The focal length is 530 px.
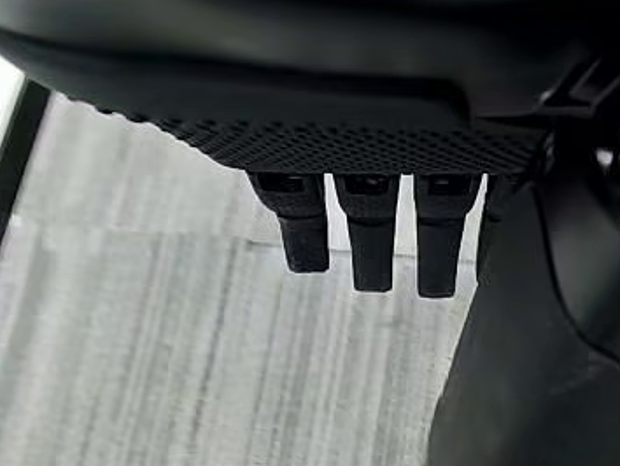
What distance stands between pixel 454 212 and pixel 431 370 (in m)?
0.42

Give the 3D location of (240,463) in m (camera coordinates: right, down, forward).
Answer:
(-0.071, 0.240, 0.558)

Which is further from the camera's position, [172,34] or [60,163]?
[60,163]

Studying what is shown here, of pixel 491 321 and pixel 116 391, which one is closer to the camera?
pixel 491 321

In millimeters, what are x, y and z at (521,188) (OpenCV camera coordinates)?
(27, -6, 66)

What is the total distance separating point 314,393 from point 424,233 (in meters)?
0.43

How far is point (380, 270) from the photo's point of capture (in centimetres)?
18.2

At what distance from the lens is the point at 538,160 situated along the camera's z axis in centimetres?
6.4

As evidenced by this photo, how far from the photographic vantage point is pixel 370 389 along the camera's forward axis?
53.8cm

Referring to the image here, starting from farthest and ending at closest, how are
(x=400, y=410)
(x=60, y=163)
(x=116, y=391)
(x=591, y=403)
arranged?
(x=60, y=163) > (x=116, y=391) > (x=400, y=410) > (x=591, y=403)

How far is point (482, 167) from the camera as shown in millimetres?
83

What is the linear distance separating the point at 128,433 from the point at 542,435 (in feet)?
2.05

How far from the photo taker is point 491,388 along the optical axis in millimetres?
68

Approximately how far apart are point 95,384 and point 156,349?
7.8 centimetres

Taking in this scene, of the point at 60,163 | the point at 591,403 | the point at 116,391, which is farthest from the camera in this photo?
the point at 60,163

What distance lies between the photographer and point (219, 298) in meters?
0.63

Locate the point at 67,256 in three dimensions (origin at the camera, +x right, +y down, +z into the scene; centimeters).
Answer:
(-28.5, 3.2, 70.9)

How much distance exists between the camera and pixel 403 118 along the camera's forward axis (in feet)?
0.22

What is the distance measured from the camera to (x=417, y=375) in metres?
0.53

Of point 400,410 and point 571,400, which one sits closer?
point 571,400

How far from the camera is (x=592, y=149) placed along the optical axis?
2.25 inches

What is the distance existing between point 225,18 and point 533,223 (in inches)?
1.57

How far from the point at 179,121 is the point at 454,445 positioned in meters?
0.06
